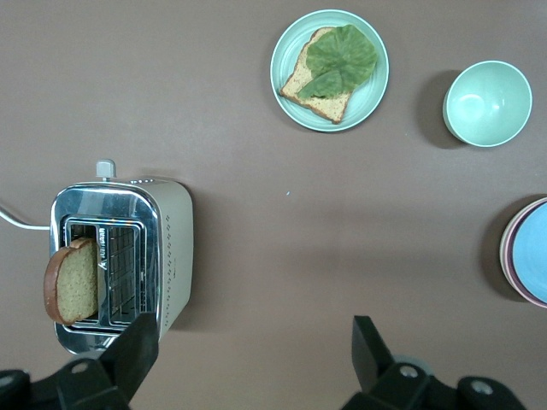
The side of the image the bread slice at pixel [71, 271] must move toward to reach the blue plate at pixel [531, 238] is the right.
Horizontal move in the image needed to bring the toaster to the blue plate at pixel [531, 238]: right.
